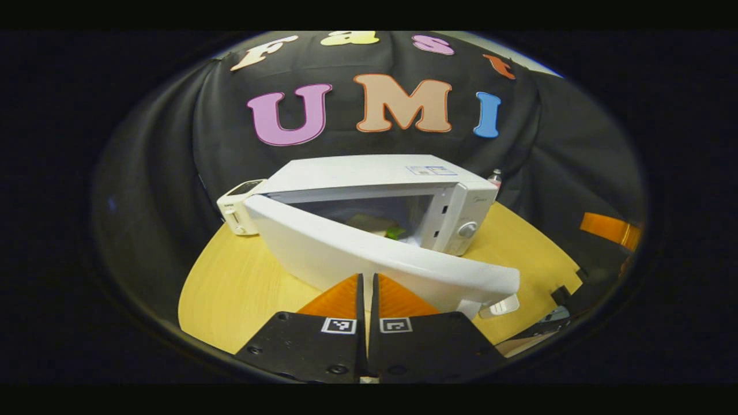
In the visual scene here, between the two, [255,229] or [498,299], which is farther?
[255,229]

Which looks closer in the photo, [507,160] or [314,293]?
[314,293]

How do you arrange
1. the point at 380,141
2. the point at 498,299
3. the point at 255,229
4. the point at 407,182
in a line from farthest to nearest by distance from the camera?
the point at 380,141 > the point at 255,229 > the point at 407,182 > the point at 498,299

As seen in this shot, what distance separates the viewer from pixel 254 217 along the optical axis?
8.85 inches

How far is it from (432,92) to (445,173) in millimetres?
440

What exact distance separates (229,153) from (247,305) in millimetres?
624

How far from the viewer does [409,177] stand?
0.966 ft

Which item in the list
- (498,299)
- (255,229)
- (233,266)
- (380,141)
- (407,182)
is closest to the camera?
(498,299)

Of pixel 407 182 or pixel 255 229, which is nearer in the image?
pixel 407 182

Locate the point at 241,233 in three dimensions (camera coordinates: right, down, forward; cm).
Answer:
(-39.4, 7.7, 47.0)

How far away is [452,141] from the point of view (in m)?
0.619

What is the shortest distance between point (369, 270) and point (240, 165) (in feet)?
2.309

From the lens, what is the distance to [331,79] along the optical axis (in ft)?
1.478

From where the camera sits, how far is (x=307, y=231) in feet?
0.567

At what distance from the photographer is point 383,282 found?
13.0cm

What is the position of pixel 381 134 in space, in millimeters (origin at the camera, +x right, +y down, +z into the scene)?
(45, -301, 584)

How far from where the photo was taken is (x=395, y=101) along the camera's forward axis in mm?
515

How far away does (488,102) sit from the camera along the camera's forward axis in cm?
49.7

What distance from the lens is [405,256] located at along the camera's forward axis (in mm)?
144

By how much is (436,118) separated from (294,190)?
0.587 m

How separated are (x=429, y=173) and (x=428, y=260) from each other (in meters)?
0.224

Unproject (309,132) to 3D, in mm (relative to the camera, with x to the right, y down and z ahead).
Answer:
(-204, -308, 555)

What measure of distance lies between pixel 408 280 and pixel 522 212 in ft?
3.287
